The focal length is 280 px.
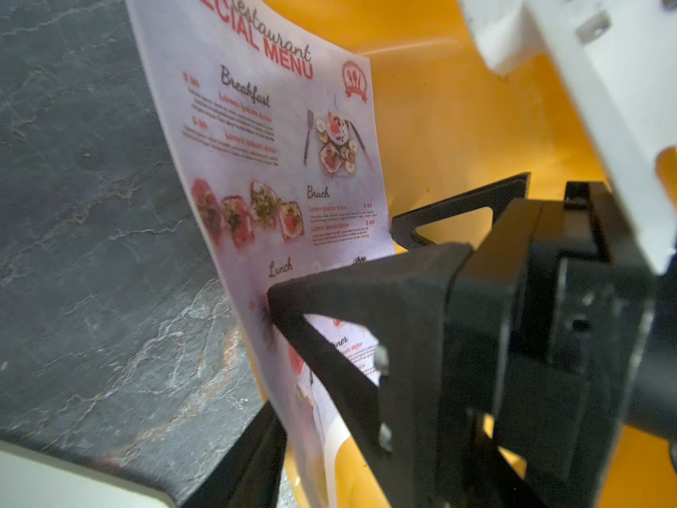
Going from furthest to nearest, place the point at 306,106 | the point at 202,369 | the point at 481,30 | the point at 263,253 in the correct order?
the point at 202,369 → the point at 306,106 → the point at 263,253 → the point at 481,30

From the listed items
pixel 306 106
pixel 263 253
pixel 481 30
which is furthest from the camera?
pixel 306 106

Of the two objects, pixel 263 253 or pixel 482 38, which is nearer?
pixel 482 38

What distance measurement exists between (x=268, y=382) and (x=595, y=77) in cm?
12.2

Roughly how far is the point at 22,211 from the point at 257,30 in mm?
144

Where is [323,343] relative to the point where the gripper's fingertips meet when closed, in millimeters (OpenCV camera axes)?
(-13, -18, 9)

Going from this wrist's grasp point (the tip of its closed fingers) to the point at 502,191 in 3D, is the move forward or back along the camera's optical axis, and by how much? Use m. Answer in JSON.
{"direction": "forward", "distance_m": 0.036}

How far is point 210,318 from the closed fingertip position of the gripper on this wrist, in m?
0.107

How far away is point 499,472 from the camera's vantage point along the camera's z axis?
0.061 meters

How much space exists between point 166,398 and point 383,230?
15.0 centimetres

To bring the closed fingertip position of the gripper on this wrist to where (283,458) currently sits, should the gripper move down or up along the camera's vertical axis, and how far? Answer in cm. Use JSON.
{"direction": "down", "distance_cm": 1.7}

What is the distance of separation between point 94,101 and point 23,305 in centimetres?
10.2

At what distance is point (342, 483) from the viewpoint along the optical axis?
0.549 feet

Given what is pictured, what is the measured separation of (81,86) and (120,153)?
36 mm

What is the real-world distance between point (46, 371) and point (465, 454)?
0.638 feet

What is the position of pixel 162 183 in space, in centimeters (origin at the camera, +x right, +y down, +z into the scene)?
(-9.6, -3.6, 16.4)

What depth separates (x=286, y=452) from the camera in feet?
0.340

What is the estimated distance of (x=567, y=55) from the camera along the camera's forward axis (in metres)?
0.062

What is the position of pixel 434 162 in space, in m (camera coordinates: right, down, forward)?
(0.067, -0.059, 0.191)

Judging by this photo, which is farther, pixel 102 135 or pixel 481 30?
pixel 102 135

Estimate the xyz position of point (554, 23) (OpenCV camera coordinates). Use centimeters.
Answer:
(5.2, -5.2, 6.2)

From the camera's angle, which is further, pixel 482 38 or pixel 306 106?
pixel 306 106

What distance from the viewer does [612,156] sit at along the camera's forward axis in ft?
0.190

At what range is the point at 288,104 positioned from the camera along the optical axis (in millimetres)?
134

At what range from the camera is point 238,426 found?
16.9cm

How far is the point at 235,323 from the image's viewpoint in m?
0.169

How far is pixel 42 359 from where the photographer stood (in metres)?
0.153
